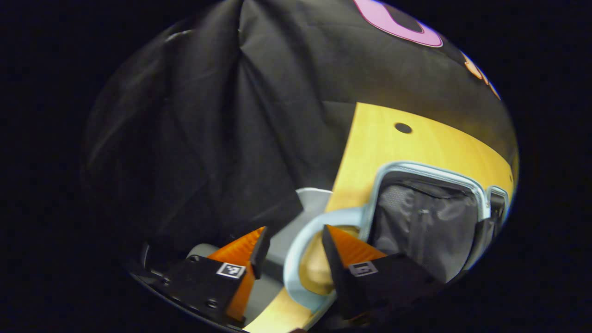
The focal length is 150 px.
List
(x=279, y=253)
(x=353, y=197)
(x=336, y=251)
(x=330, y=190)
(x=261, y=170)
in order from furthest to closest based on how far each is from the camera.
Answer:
(x=330, y=190)
(x=279, y=253)
(x=261, y=170)
(x=353, y=197)
(x=336, y=251)

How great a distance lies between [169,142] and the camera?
311 millimetres

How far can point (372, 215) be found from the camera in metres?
0.132

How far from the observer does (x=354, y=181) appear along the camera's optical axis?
23.8cm

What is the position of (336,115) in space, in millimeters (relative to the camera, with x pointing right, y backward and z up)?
(157, -513, 228)

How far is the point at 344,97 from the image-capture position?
0.439 m

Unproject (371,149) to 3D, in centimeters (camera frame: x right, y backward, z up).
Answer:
(16.1, -28.2, 4.6)

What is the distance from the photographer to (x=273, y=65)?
0.379 m

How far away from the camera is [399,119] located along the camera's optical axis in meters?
0.343

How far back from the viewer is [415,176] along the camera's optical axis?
0.510 feet

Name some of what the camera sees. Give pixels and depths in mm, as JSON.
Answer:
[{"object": "wooden table", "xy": [393, 148], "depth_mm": 273}]

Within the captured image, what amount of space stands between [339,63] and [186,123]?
51.3 centimetres

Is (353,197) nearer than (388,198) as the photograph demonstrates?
No

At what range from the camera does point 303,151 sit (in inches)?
26.89

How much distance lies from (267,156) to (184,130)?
340 millimetres

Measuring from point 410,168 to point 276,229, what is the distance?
833mm

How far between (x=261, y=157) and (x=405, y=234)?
0.543 metres

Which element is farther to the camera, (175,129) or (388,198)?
(175,129)
